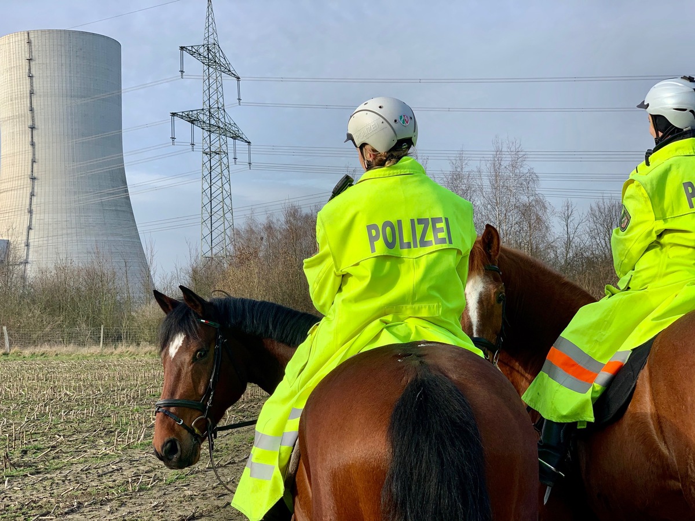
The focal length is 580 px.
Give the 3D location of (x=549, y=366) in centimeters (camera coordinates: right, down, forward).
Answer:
(101, 53, 288)

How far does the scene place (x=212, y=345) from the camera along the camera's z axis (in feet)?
11.5

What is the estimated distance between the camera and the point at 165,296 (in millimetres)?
3760

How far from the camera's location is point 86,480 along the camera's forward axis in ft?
20.8

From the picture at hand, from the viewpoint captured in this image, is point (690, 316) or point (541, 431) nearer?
point (690, 316)

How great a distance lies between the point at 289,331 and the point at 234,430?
6.61m

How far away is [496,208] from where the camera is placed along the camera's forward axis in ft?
78.5

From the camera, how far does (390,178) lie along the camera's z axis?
2.30 meters

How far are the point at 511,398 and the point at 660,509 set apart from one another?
3.64ft

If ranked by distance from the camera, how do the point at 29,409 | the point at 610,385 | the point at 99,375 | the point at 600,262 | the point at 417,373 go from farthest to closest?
the point at 600,262 > the point at 99,375 > the point at 29,409 > the point at 610,385 > the point at 417,373

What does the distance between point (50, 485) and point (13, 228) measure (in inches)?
1081

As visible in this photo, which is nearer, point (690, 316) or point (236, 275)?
point (690, 316)

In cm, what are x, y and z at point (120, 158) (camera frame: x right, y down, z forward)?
(-1145, -515, 2908)

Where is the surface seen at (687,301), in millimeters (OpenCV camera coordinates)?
(1499, 180, 2549)

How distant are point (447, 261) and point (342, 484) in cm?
96

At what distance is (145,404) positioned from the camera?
36.6 ft

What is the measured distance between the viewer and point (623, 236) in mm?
2795

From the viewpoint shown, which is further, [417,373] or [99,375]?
[99,375]

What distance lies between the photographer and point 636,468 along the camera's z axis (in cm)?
240

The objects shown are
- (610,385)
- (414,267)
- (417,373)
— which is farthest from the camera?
(610,385)

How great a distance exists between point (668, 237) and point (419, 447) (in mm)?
1856

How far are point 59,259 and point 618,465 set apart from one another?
32.6 metres

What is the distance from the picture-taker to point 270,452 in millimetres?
2320
